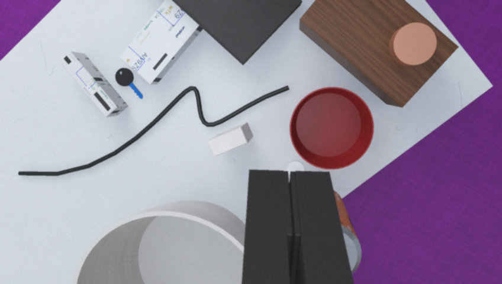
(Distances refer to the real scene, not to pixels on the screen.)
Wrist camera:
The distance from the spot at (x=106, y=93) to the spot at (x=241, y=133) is 0.161 meters.
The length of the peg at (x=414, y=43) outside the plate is 0.018 meters.
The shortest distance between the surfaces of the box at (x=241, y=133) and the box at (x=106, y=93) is 0.110 meters.
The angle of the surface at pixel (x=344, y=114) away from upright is 90 degrees.
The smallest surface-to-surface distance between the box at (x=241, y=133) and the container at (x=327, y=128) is 0.042 meters.
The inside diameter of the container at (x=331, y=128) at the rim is 0.082 meters.
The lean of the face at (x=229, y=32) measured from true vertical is 71 degrees.
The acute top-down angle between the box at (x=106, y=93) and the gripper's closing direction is 49 degrees.
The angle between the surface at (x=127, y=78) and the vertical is 90 degrees.
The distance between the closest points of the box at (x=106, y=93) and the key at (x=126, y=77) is 0.008 meters.
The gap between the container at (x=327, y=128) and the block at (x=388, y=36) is 0.015 meters.
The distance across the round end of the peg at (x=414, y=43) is 0.036 meters.
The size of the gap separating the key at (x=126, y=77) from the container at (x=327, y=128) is 0.176 meters.
